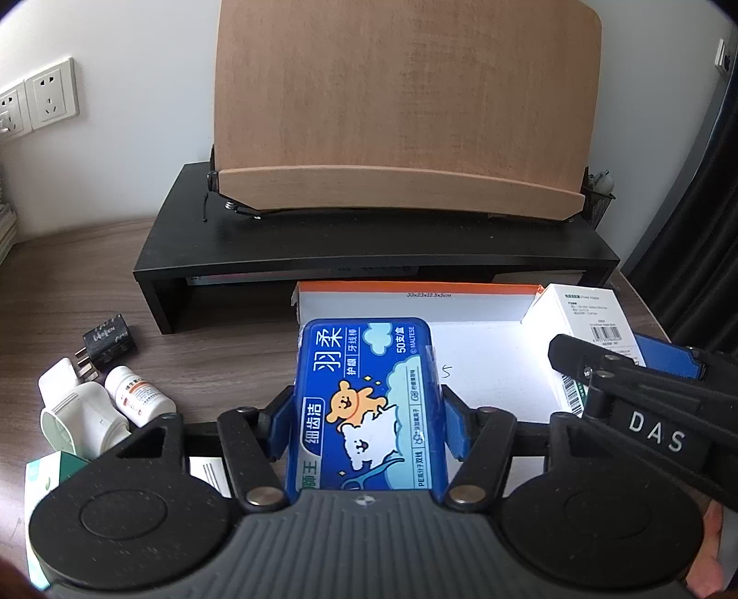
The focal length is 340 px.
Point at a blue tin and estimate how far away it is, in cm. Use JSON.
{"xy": [370, 429], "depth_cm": 12.0}
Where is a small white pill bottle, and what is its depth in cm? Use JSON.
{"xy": [137, 398], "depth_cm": 19.3}
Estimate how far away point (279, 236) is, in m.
0.257
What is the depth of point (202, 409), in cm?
23.1
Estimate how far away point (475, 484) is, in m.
0.064
